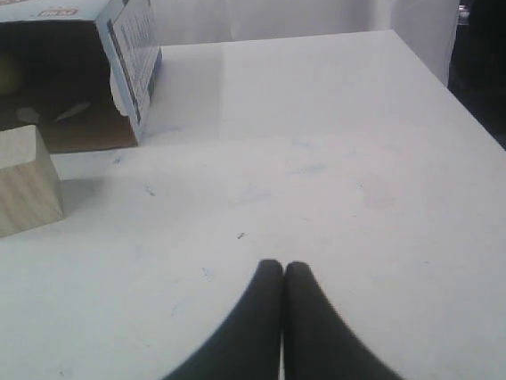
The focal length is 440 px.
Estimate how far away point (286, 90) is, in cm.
56.2
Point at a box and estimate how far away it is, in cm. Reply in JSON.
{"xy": [134, 37], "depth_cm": 48.0}
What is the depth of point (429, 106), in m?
0.506
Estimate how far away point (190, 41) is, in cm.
83.1
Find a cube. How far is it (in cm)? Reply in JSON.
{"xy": [27, 178], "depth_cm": 35.4}
